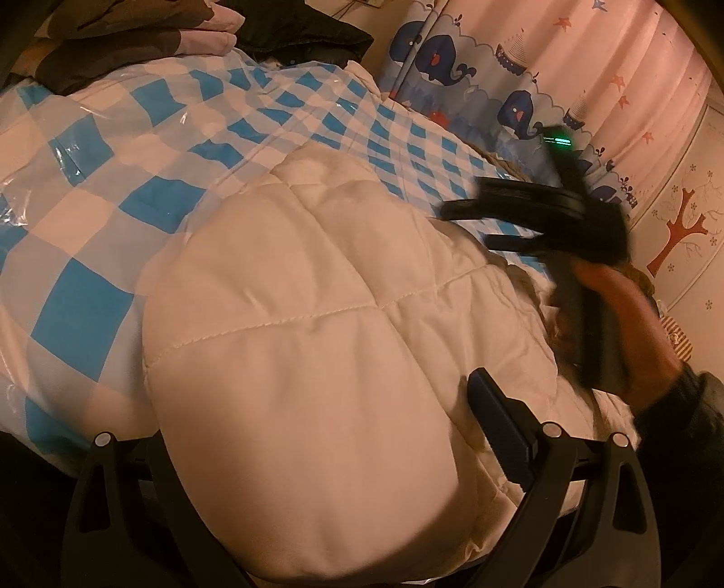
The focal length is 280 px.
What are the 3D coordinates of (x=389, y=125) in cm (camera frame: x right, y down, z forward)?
(8.0, -46.2, 65.5)

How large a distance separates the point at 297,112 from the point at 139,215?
0.421 meters

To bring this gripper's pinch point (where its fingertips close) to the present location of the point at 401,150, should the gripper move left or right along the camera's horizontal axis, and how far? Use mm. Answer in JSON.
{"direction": "right", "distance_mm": 103}

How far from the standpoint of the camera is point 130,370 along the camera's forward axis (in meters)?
0.102

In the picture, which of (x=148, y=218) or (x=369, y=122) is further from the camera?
(x=369, y=122)

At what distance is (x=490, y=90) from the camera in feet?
2.733

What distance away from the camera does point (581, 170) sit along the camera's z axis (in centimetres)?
13.6

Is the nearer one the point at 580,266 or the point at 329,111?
the point at 580,266

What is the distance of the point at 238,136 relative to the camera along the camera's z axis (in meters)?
0.295

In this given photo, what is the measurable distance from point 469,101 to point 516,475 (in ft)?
4.117

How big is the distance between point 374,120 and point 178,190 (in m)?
0.608

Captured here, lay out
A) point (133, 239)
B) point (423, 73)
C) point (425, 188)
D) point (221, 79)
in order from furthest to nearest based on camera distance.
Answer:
1. point (423, 73)
2. point (425, 188)
3. point (221, 79)
4. point (133, 239)

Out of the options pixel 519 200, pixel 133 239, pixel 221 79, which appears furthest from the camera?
pixel 221 79

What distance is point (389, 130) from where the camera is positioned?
0.649m

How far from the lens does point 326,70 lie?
21.48 inches

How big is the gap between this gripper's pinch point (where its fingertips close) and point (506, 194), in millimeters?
154

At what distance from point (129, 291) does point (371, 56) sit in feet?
3.681

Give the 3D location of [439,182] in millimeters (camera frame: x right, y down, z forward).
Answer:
(184, -260, 588)

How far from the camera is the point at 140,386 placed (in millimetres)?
102

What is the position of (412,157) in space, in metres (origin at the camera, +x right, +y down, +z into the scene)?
(0.131, -0.340, 0.620)

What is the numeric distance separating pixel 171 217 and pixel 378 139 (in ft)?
1.842

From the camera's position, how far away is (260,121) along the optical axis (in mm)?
355

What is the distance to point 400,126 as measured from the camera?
67.8 centimetres

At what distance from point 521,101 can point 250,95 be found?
1074mm

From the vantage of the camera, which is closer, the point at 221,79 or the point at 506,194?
the point at 506,194

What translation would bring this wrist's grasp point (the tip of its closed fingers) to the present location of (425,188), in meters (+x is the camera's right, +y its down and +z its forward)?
(0.129, -0.246, 0.381)
